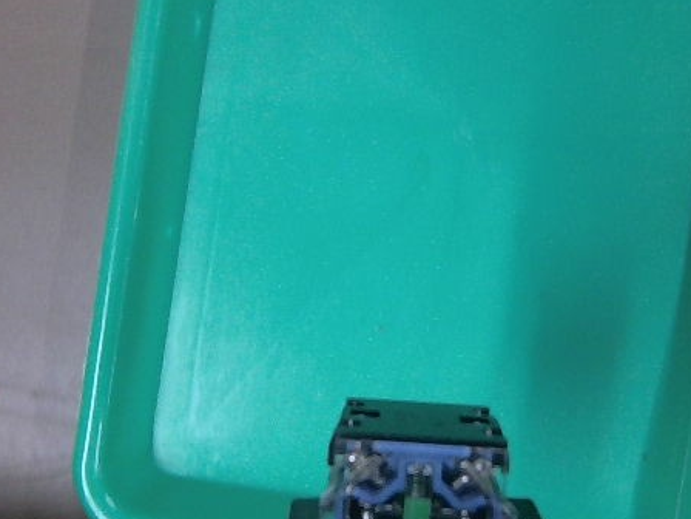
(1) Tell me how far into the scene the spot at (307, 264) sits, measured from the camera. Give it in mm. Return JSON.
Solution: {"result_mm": 281}
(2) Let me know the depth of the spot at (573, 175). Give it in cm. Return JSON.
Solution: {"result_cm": 27.9}
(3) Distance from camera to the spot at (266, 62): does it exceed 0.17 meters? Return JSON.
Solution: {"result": true}
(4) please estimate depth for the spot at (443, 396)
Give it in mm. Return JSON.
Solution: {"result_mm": 280}
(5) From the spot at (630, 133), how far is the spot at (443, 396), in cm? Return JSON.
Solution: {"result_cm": 12.5}
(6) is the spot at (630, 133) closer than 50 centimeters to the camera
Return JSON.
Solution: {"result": true}
